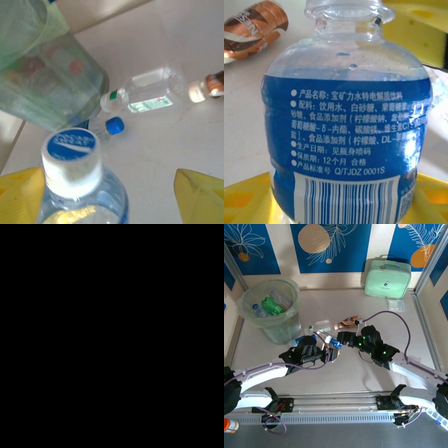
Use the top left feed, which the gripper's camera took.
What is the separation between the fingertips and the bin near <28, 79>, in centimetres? I estimate 26.9 cm.
